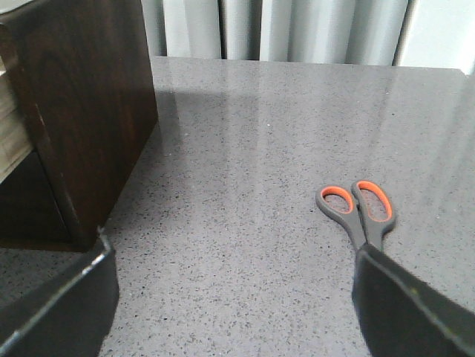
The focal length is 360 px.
Q: Sideways, where's the scissors at [365, 230] compared to the fingertips?
A: right: 12.4 centimeters
Q: What forward advance puts the fingertips level with the scissors at [365, 230]?
A: roughly 21.1 centimeters
